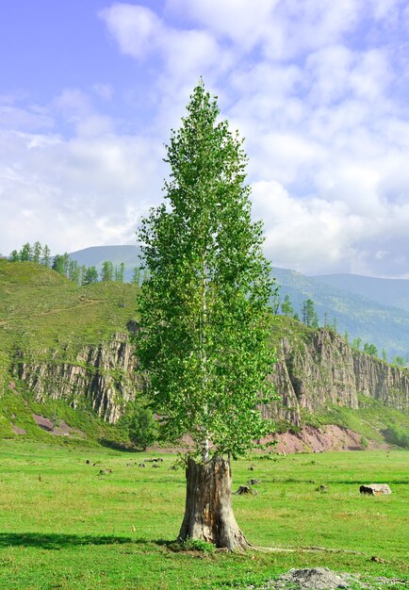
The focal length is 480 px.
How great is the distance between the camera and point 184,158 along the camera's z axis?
114 feet

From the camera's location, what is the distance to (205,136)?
1352 inches

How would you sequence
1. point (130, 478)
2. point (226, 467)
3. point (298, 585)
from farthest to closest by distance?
point (130, 478) → point (226, 467) → point (298, 585)

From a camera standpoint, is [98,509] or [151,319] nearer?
[151,319]

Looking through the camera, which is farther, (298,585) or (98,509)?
(98,509)

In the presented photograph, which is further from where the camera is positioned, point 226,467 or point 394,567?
point 226,467

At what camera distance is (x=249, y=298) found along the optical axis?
108 ft

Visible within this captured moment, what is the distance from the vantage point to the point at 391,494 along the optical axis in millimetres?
55562

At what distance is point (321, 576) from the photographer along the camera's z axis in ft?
65.6

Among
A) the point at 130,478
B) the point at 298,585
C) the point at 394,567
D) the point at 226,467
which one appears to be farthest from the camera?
the point at 130,478

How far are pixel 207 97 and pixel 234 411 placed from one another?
22.2 m

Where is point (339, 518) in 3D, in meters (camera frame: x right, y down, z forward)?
(11.75, 19.44, 41.56)

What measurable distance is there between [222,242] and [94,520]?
81.5ft

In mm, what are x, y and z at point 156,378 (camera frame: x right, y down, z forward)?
(-3122, 5471, 31391)

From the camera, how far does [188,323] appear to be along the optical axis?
103 feet

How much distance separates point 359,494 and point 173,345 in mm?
36399

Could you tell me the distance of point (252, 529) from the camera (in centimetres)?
3719

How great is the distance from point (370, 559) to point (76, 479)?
48.3 m

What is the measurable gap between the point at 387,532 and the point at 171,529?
16.3 m

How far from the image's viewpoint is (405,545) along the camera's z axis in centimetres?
3177

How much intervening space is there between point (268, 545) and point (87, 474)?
48.0 m

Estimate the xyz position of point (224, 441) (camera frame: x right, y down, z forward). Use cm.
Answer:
(125, 904, 2952)

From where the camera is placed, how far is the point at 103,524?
123ft
